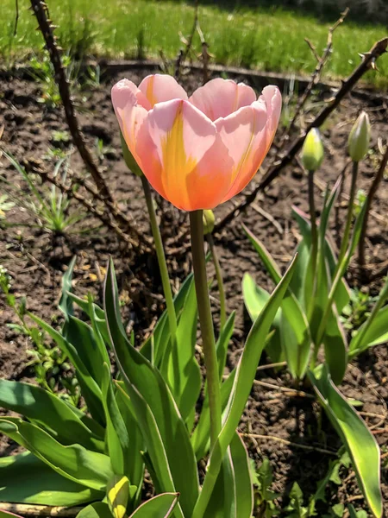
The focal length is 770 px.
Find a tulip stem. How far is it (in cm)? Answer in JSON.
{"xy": [205, 323], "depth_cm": 36.9}
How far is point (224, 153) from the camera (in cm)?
33.3
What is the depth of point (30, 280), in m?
0.60
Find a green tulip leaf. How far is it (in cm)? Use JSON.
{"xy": [288, 319], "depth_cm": 50.9}
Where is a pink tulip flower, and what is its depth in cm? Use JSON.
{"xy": [197, 136], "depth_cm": 32.9}
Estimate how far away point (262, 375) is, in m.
0.56
